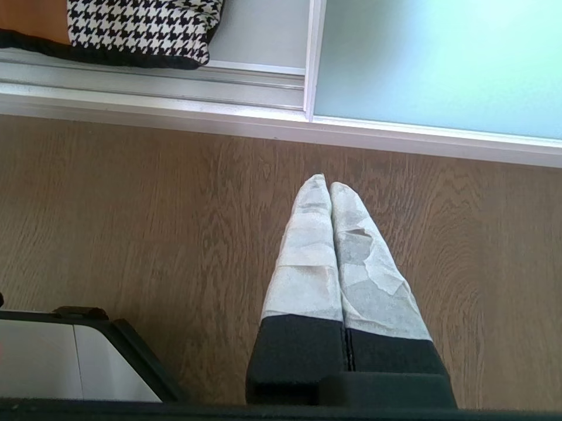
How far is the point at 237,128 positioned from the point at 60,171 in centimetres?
34.9

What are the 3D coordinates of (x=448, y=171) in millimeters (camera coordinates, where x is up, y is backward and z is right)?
(76, -723, 325)

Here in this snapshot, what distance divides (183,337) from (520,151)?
0.696 metres

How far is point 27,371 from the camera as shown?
41.1 cm

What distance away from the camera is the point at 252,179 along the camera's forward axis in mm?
724

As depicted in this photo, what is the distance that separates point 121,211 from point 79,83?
24.2 centimetres

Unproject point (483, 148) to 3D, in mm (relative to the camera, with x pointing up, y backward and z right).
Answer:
(114, -688, 375)

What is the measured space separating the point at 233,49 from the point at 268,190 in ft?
0.871

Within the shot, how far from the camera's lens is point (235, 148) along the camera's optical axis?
0.738 m

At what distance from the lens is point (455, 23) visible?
0.407m

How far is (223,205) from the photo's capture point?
713 mm

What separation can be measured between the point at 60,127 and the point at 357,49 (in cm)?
59.9

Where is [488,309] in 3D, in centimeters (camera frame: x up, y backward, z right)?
(-17.9, -67.1, 37.7)

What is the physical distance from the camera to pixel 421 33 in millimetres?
429

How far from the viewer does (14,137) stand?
2.450ft

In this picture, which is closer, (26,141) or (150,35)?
(150,35)

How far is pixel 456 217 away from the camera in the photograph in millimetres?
704

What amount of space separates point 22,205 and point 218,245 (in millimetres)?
375

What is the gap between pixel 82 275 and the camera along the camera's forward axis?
2.251 ft
